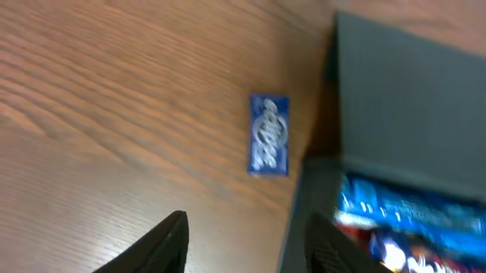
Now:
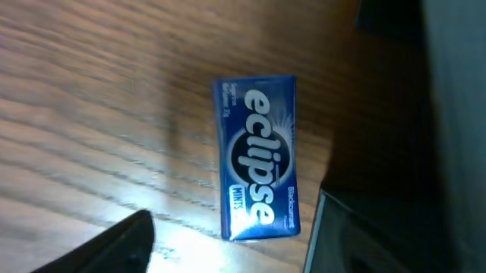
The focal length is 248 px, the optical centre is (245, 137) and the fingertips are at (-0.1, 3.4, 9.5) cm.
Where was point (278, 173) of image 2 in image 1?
[279, 140]
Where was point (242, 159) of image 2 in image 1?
[262, 131]
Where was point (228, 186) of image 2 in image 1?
[252, 142]
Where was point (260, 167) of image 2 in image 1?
[270, 136]
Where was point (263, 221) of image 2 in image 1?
[270, 165]
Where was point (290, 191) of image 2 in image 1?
[284, 150]
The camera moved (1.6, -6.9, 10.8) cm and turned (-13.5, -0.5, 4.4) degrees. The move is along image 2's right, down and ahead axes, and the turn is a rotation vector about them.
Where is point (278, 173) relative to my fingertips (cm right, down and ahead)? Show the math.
Same point in image 1: (279, 140)
Lens distortion: small
With the camera's turn undone = (279, 140) rotated by (13.5, 0.5, -4.4) degrees = (280, 78)
Disparity in y = 78 − 173 = -95 px
Pixels from centre = 78 − 137 = -59 px
Depth = (focal length × move down − pixels from centre × move ahead) ÷ disparity = (248 × (-6.9) − (-59) × 10.8) ÷ (-95) = (-1711.2 − (-637.2)) ÷ (-95) = -1074 ÷ (-95) = 11.3 cm
Right of the camera = (x − centre x) × depth ÷ focal length = (278 − 245) × 11.3 ÷ 248 = 1.5 cm
Down from the camera = (y − centre y) × depth ÷ focal length = (173 − 137) × 11.3 ÷ 248 = 1.6 cm
From the fingertips = (right, down, depth) − fingertips = (1.5, 1.6, 11.3) − (-0.1, 3.4, 9.5) = (1.6, -1.8, 1.8) cm
Between the fingers? no
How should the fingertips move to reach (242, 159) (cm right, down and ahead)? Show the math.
Same point in image 1: (262, 131)
Lens distortion: small
With the camera's turn undone = (262, 131) rotated by (13.5, 0.5, -4.4) degrees = (262, 70)
Disparity in y = 70 − 159 = -89 px
Pixels from centre = 70 − 137 = -67 px
Depth = (focal length × move down − pixels from centre × move ahead) ÷ disparity = (248 × (-6.9) − (-67) × 10.8) ÷ (-89) = (-1711.2 − (-723.6)) ÷ (-89) = -987.6 ÷ (-89) = 11.1 cm
Right of the camera = (x − centre x) × depth ÷ focal length = (242 − 245) × 11.1 ÷ 248 = -0.1 cm
Down from the camera = (y − centre y) × depth ÷ focal length = (159 − 137) × 11.1 ÷ 248 = 1.0 cm
From the fingertips = (right, down, depth) − fingertips = (-0.1, 1.0, 11.1) − (-0.1, 3.4, 9.5) = (0.0, -2.4, 1.6) cm
Between the fingers? no
